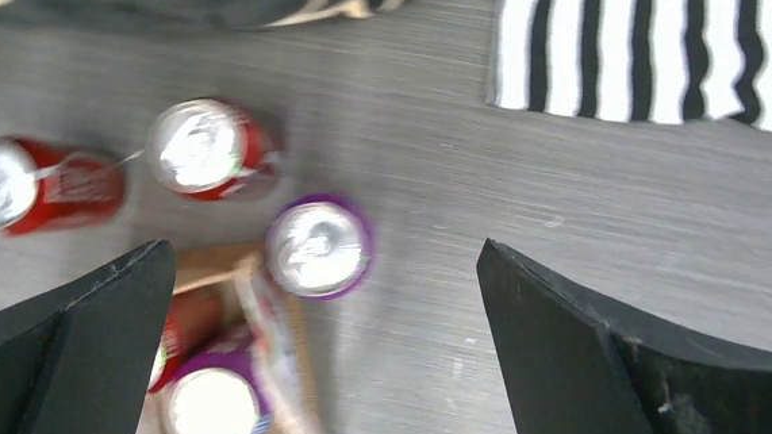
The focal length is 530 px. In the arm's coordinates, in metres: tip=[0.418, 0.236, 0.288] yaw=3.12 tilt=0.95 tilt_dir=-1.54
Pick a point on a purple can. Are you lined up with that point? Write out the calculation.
Purple can: pixel (218, 410)
Going straight down, the gripper lands at: (348, 240)
Error right in the picture ~ -0.077 m
Error up in the picture ~ -0.100 m
Picture right, in the arm's axes = (cos(yaw), sin(yaw)) = (cos(3.12), sin(3.12)) = (-1.000, 0.022)
Picture up, in the arm's axes = (-sin(yaw), cos(yaw)) = (-0.022, -1.000)
Move = error right * picture right + error up * picture up = -0.077 * (-1.000, 0.022) + (-0.100) * (-0.022, -1.000) = (0.079, 0.098) m
New position = tip + move = (0.418, 0.236) + (0.079, 0.098) = (0.497, 0.334) m
Length of the move = sqrt(0.079**2 + 0.098**2) = 0.126 m
Lined up (within 0.02 m)? 0.126 >= 0.02, so no
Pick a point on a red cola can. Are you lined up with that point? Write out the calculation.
Red cola can: pixel (16, 184)
Going straight down, the gripper lands at: (348, 240)
Error right in the picture ~ -0.204 m
Error up in the picture ~ 0.034 m
Picture right, in the arm's axes = (cos(yaw), sin(yaw)) = (cos(3.12), sin(3.12)) = (-1.000, 0.022)
Picture up, in the arm's axes = (-sin(yaw), cos(yaw)) = (-0.022, -1.000)
Move = error right * picture right + error up * picture up = -0.204 * (-1.000, 0.022) + 0.034 * (-0.022, -1.000) = (0.203, -0.038) m
New position = tip + move = (0.418, 0.236) + (0.203, -0.038) = (0.621, 0.198) m
Length of the move = sqrt(0.203**2 + (-0.038)**2) = 0.207 m
Lined up (within 0.02 m)? 0.207 >= 0.02, so no
